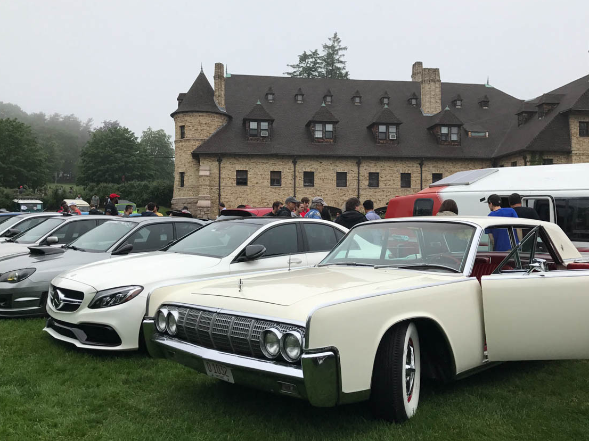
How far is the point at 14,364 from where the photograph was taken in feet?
17.8

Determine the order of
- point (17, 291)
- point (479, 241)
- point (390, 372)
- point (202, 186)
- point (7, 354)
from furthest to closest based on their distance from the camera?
point (202, 186) > point (17, 291) > point (7, 354) > point (479, 241) > point (390, 372)

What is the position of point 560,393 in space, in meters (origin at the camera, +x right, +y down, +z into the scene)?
(2.42, 1.57, 4.59)

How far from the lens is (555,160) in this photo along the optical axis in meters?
35.5

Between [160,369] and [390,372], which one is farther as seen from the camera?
[160,369]

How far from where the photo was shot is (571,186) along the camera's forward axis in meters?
9.33

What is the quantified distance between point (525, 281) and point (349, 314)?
5.52 feet

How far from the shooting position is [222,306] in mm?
3800

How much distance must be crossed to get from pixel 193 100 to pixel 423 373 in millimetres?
37411

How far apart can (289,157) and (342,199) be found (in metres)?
5.25

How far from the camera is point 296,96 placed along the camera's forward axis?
42528mm

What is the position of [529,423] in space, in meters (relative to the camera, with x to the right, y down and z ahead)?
(1.81, 1.56, 3.90)

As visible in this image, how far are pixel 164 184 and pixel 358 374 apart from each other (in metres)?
46.3

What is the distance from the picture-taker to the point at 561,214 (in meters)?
9.35

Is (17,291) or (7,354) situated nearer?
(7,354)

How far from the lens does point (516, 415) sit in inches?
158

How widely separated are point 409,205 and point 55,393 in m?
10.2

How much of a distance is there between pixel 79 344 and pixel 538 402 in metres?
4.69

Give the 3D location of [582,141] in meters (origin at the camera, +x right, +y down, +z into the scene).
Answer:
(20.60, -5.67, 35.59)

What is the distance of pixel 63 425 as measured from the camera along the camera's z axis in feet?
12.9

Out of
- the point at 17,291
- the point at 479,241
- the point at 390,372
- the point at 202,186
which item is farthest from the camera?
the point at 202,186

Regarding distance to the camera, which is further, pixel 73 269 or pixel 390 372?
pixel 73 269

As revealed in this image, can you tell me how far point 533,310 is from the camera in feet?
13.3
